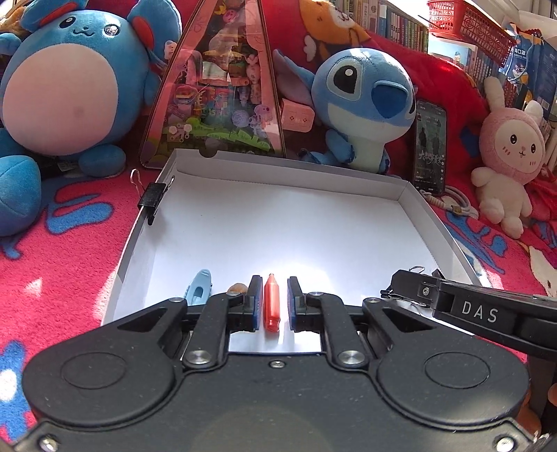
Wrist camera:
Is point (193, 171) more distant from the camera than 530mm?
No.
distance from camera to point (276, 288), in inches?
Roughly 6.9in.
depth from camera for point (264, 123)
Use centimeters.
26.9cm, roughly.
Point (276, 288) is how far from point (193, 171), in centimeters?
Roughly 16.8cm in a straight line.
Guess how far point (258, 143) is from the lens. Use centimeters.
Roughly 28.6cm.
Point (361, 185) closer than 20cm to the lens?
No.
